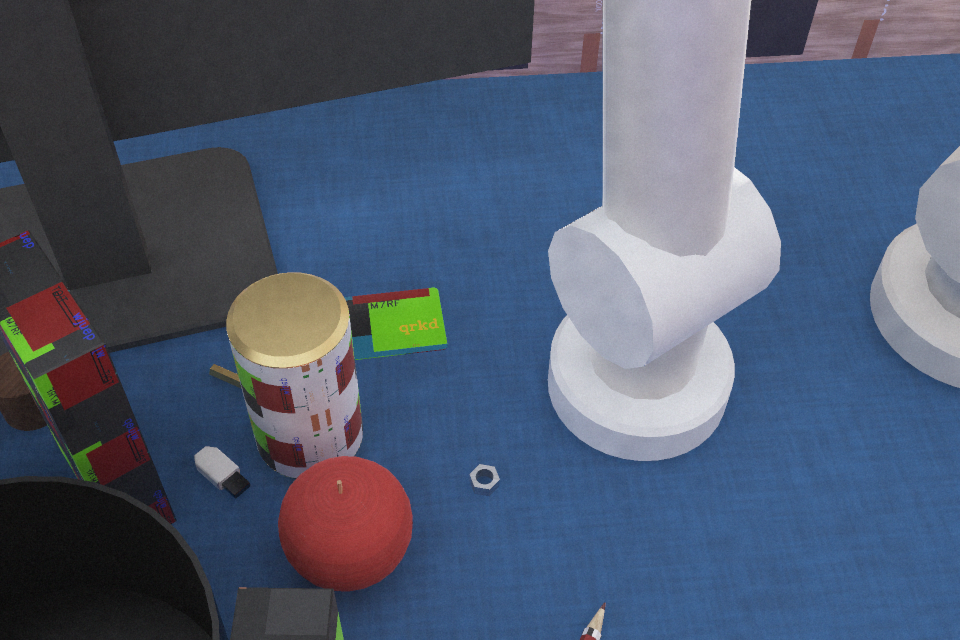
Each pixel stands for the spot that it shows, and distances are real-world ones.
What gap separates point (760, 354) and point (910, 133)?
0.874ft

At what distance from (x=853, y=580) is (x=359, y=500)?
0.287 m

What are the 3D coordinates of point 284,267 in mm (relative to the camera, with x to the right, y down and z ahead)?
(-137, -37, 790)

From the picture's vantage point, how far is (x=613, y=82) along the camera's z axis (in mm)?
534

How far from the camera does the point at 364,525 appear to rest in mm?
594

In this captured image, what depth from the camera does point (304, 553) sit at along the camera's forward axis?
0.597m

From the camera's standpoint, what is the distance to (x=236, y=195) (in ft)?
2.687

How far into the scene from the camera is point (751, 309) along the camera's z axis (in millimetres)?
771

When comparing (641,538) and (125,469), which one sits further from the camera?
(641,538)

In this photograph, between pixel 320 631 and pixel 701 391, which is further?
pixel 701 391

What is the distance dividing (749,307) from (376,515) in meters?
0.317

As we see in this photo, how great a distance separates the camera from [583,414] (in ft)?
2.225

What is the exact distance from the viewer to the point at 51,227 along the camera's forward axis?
715mm

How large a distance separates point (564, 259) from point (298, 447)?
187mm

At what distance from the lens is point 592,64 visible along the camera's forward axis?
1158 millimetres

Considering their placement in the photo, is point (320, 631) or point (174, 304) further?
point (174, 304)

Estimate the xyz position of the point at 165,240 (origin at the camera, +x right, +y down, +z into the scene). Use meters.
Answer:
(-0.221, -0.056, 0.790)
